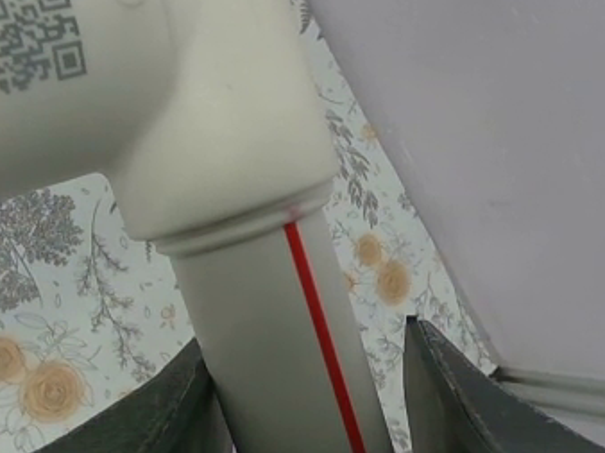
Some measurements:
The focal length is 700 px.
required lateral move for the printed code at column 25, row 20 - left
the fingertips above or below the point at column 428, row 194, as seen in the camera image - below
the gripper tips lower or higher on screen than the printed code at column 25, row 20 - lower
